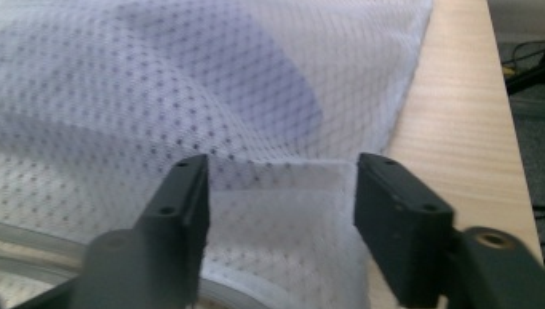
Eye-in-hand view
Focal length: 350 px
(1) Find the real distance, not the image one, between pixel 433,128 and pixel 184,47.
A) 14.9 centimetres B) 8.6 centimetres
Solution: A
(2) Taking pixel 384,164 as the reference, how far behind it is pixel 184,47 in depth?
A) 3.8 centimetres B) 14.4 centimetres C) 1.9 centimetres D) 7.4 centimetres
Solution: D
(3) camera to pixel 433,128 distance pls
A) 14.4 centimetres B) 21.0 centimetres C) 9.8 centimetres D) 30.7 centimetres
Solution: B
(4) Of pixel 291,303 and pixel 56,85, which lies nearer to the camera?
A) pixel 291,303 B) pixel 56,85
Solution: A
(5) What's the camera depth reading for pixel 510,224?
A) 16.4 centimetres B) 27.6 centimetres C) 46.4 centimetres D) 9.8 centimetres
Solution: A
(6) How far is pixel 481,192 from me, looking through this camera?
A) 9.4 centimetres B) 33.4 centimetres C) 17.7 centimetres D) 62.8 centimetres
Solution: C
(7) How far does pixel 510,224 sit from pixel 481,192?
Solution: 1.9 centimetres.
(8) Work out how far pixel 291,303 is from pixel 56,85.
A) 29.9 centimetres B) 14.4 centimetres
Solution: B
